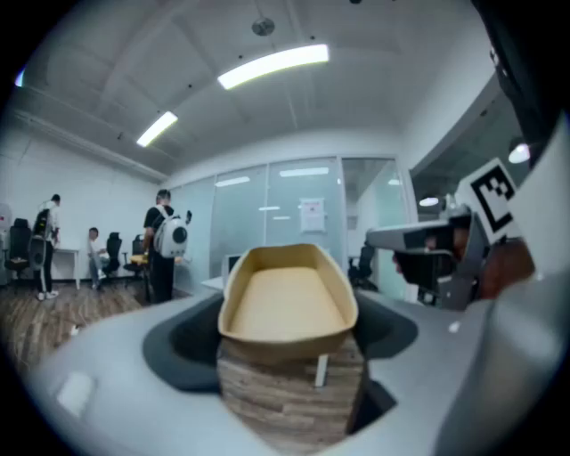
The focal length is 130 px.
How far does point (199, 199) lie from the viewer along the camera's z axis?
2326 mm

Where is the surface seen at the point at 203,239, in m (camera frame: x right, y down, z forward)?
(-1.483, 0.184, 2.191)

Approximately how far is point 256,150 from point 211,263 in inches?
82.54

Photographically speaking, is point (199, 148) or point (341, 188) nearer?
point (341, 188)

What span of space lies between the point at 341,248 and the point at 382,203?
91.0 cm

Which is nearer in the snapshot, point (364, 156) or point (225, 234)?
point (364, 156)

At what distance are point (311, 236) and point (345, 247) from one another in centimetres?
45.1

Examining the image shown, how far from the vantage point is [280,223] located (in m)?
1.854

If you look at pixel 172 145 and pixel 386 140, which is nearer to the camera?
pixel 386 140

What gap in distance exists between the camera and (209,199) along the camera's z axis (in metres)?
2.252

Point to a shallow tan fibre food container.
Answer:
(288, 303)

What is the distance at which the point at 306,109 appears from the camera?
1.837 meters

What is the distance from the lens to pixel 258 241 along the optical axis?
1899 millimetres

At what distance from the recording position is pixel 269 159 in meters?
2.032

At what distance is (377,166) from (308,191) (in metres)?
1.147

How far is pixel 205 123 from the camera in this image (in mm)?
2187

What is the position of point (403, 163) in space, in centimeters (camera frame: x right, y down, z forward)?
(175.3, -98.5, 152.0)

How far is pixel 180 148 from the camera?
266.2 centimetres
